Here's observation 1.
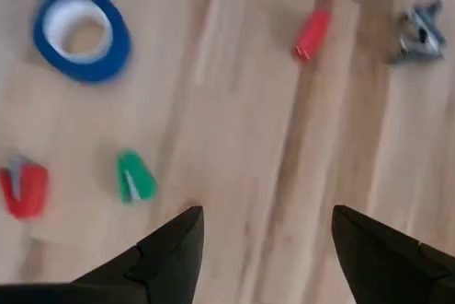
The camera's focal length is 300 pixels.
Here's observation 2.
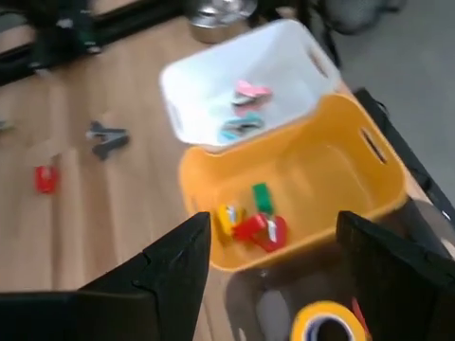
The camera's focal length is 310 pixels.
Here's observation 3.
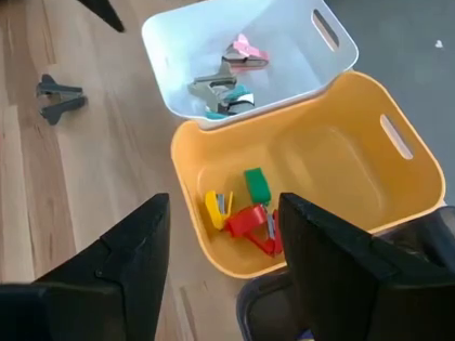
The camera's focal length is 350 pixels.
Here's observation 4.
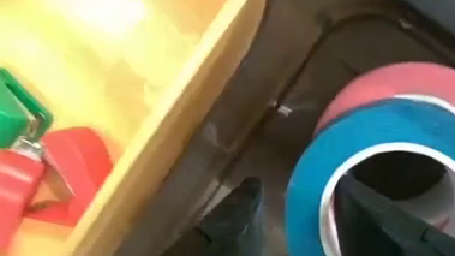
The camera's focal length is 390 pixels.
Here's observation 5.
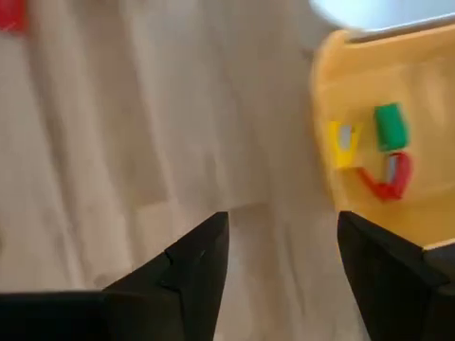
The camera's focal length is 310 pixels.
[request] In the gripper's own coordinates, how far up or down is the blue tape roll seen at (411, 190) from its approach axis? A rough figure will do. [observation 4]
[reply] Down 15mm
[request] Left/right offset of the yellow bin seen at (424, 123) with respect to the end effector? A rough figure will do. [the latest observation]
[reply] Right 133mm
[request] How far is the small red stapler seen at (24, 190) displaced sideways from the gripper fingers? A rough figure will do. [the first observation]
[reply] Left 168mm
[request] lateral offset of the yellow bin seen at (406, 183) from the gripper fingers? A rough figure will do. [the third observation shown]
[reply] Right 179mm
